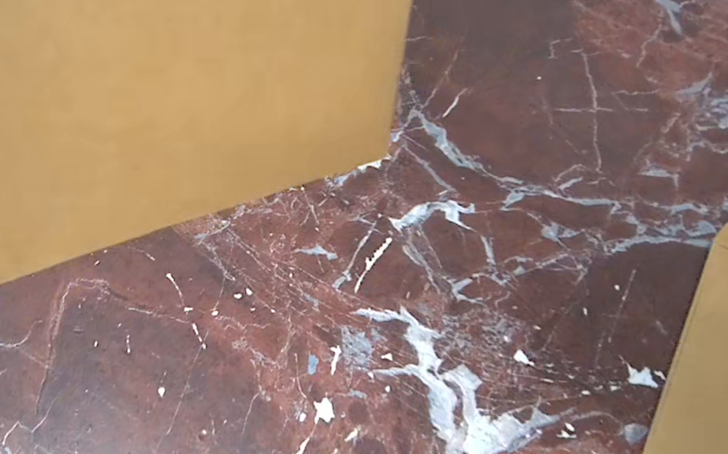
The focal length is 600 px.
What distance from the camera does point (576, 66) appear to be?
344mm

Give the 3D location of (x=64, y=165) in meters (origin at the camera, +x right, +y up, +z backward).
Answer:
(-0.078, 0.015, -0.143)

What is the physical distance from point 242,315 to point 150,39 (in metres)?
0.190

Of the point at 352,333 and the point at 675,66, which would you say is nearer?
the point at 352,333

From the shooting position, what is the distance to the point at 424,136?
0.335m

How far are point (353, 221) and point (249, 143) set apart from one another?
149 millimetres

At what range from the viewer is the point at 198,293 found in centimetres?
31.2

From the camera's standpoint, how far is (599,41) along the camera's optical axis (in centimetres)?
34.7

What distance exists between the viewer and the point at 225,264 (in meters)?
0.316

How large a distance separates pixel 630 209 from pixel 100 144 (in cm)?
26.4

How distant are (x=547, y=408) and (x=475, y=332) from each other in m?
0.042

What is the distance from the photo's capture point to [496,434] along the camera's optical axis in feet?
0.972

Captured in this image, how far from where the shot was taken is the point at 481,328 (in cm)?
30.8

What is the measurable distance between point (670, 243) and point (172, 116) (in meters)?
0.256

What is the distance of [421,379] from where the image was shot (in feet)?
0.992

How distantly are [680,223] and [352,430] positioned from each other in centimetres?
18.3

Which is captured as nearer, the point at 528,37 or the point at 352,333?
the point at 352,333

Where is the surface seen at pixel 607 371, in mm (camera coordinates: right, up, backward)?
(106, -59, -303)

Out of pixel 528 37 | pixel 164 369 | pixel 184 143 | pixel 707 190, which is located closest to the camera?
pixel 184 143

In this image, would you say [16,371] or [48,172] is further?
[16,371]

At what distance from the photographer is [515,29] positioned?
0.351 meters

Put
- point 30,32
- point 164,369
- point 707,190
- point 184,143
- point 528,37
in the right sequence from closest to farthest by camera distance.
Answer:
1. point 30,32
2. point 184,143
3. point 164,369
4. point 707,190
5. point 528,37

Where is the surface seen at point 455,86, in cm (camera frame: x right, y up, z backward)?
(4.8, 7.4, -34.2)
